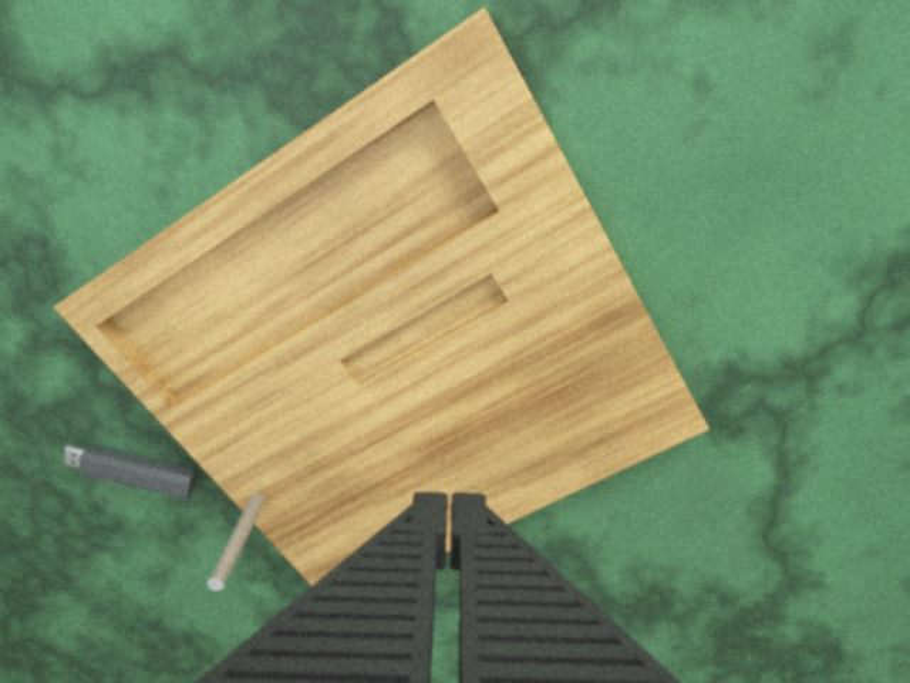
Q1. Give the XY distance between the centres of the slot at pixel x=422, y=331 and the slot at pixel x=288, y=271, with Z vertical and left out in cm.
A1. around 4.5 cm

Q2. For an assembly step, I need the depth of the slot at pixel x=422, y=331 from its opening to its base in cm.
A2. around 0.4 cm

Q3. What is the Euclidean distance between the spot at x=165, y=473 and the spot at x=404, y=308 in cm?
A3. around 11.1 cm

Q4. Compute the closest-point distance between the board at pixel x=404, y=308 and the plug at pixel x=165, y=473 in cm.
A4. around 0.8 cm

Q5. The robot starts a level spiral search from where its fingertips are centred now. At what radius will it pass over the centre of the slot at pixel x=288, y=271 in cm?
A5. around 6.2 cm

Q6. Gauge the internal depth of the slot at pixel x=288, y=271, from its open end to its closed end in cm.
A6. around 0.8 cm

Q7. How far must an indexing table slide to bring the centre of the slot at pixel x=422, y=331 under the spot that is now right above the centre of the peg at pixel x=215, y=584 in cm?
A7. around 9.1 cm

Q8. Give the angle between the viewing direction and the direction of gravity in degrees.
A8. around 24 deg

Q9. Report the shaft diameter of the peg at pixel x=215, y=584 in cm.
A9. around 0.5 cm

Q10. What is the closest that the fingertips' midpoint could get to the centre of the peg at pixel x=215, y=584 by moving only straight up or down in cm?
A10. around 8.9 cm

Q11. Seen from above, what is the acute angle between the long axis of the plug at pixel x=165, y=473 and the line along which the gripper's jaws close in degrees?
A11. around 14 deg

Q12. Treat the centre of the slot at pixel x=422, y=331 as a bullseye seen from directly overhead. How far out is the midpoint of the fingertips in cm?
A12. around 1.8 cm

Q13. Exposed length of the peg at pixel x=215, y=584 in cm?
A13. around 4.1 cm

